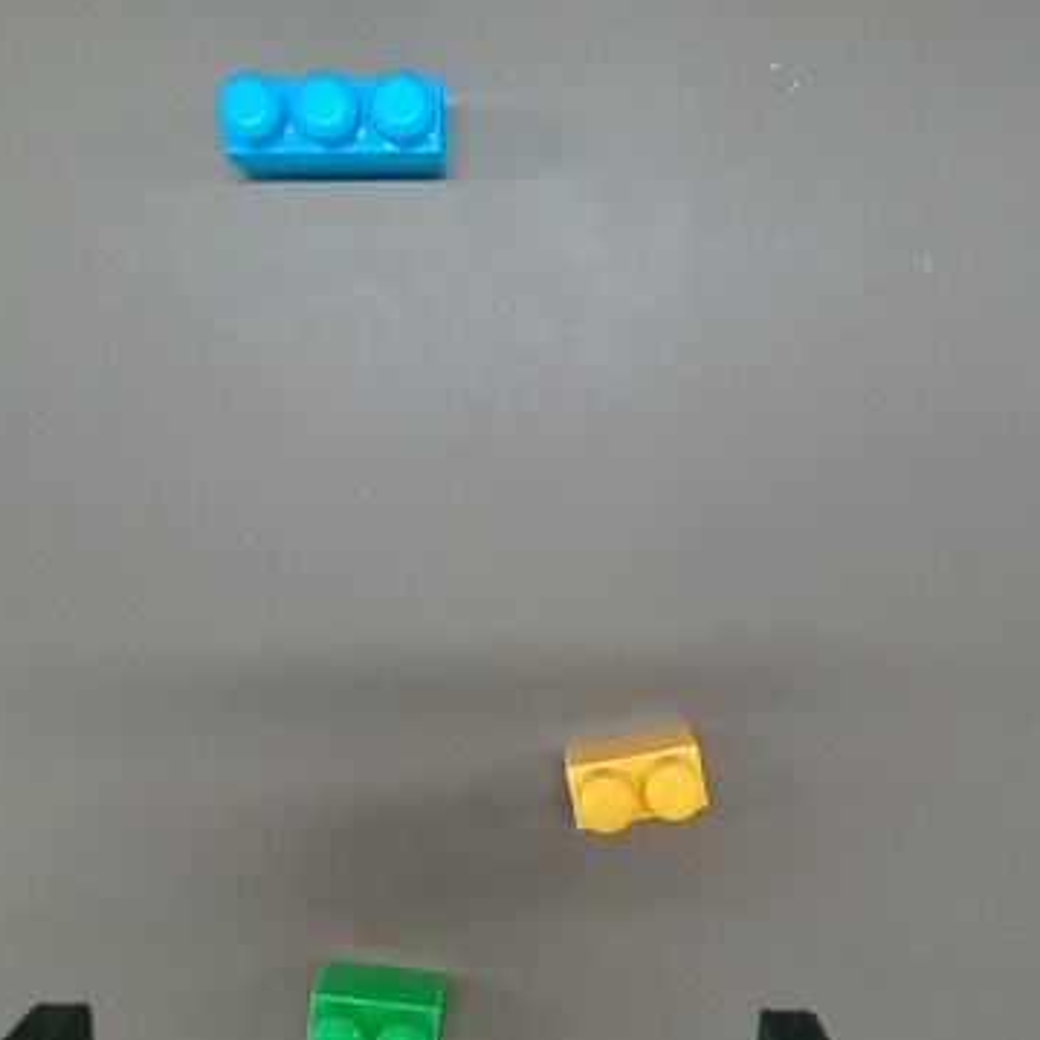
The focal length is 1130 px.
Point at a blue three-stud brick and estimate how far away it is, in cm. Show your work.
Location: (291, 126)
Opposite edges: (221, 124), (441, 124)
Span in pixels = 441 − 221 = 220 px
Actual span ≈ 9.2 cm
Depth = focal length × actual span / span in pixels = 1130 × 9.2 / 220 = 47.3 cm
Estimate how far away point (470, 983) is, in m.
0.575
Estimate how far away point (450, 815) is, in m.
0.561
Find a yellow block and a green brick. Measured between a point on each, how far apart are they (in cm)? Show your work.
Yellow block: at (630, 777), depth ≈ 51.2 cm
Green brick: at (372, 1009), depth ≈ 53.9 cm
Difference across the image ≈ 16.7 cm
Depth difference = 53.9 − 51.2 = 2.7 cm
Distance = √(difference across the image² + depth difference²) = √(16.7² + 2.7²) = 16.9 cm
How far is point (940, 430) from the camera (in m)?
0.532
